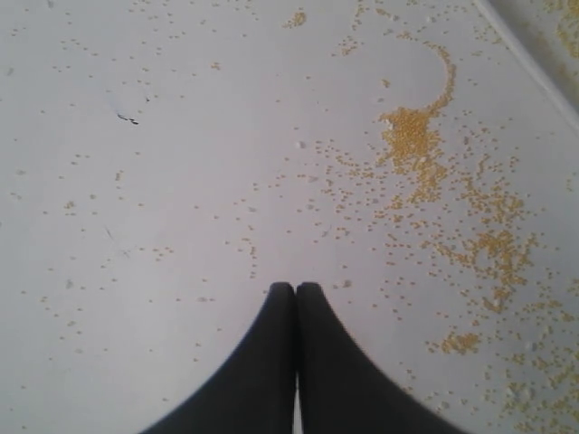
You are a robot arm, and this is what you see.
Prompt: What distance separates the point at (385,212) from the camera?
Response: around 254 millimeters

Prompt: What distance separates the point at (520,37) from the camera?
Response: around 266 millimeters

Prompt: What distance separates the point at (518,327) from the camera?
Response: around 241 millimeters

